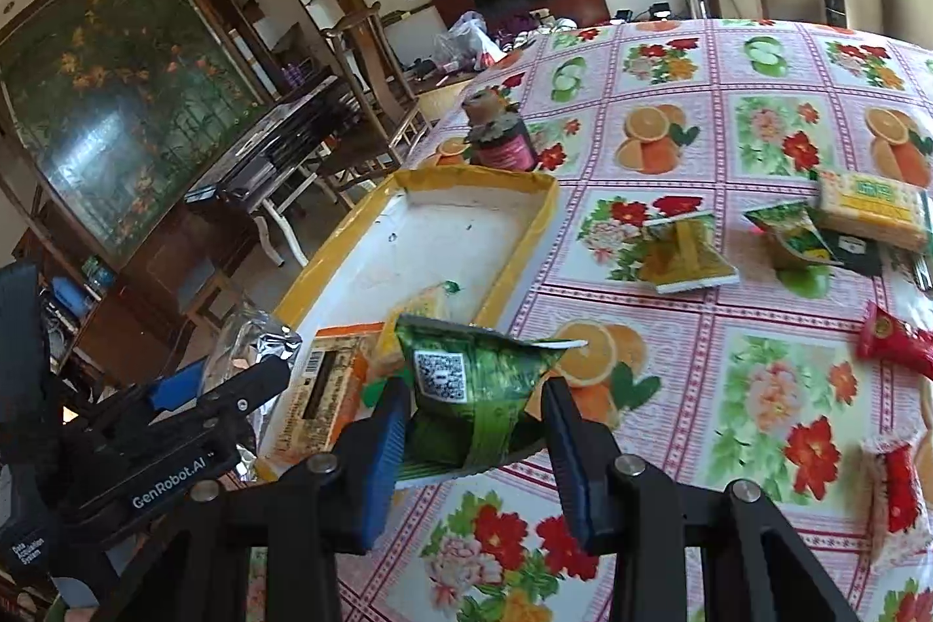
What's the QR code at x=442, y=372's width?
Options: 1.3 cm | 2.4 cm | 4.2 cm
1.3 cm
How far into the scene is the QR code at x=442, y=372, counting from the camera?
Options: 18.6 cm | 10.9 cm
10.9 cm
From this vantage point, how far off is the green snack packet at x=475, y=378?
Options: 10.9 cm | 6.7 cm
10.9 cm
